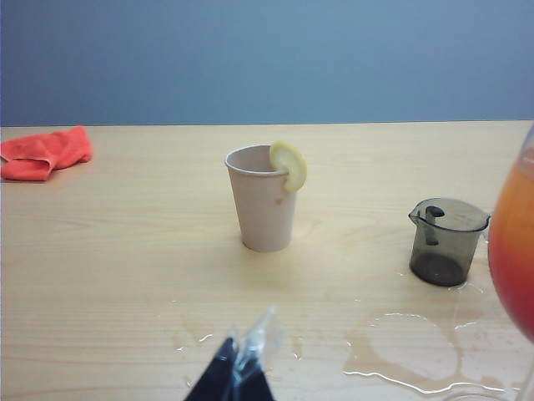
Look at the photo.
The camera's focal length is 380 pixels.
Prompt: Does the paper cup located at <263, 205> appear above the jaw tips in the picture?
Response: Yes.

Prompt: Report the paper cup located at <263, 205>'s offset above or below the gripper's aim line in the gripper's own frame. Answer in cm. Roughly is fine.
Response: Down by 10 cm.

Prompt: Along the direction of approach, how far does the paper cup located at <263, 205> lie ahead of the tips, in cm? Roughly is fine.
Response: 25 cm.

